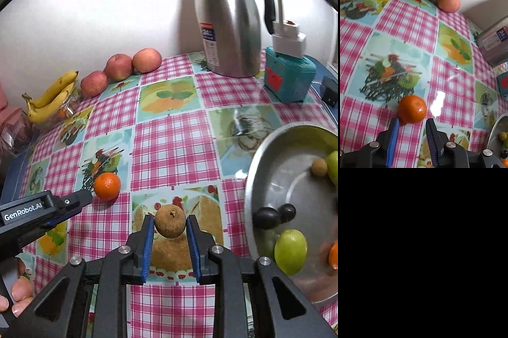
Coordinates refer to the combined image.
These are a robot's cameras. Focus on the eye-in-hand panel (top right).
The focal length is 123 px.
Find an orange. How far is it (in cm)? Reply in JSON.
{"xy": [412, 111], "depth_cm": 15.5}
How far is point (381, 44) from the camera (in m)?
0.190
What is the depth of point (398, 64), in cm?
19.4
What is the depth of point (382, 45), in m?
0.190
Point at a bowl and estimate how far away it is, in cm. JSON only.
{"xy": [492, 132], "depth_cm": 20.7}
